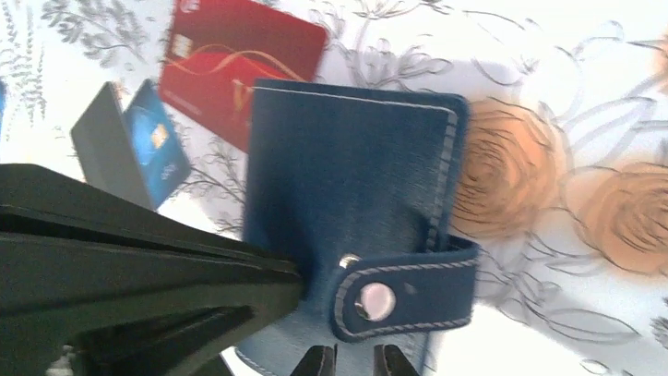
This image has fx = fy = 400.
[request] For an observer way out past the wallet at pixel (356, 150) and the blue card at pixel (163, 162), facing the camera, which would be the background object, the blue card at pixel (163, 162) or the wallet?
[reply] the wallet
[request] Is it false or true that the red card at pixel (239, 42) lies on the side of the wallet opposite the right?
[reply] true
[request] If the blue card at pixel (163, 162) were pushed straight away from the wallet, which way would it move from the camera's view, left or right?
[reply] left
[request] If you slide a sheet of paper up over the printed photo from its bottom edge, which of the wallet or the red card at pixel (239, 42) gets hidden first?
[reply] the wallet
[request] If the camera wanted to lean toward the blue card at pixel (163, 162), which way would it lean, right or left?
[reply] left
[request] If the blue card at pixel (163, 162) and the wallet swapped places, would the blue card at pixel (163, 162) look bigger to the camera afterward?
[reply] yes
